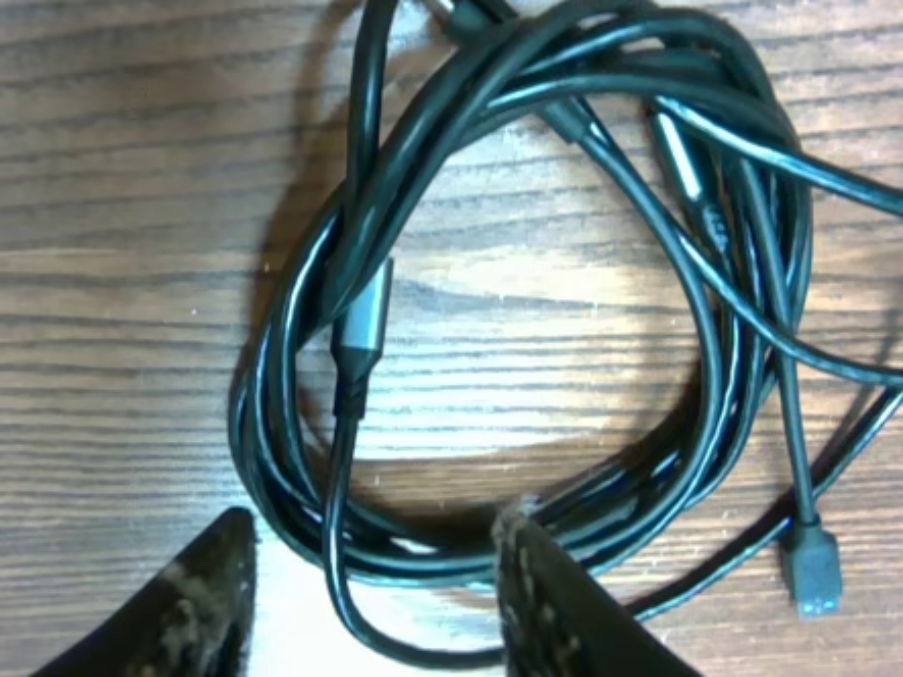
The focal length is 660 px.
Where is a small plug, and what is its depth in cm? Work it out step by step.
Location: (814, 571)
Endpoints: (785, 570), (840, 570)
Apparent span = 840 - 785 = 55 px
Physical span ≈ 1.5 cm
Distance from the camera = focal length · physical span / apparent span = 660 · 1.5 / 55 = 18.0 cm
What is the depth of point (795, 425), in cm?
17.4
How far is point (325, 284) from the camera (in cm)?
13.1
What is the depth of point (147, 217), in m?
0.141
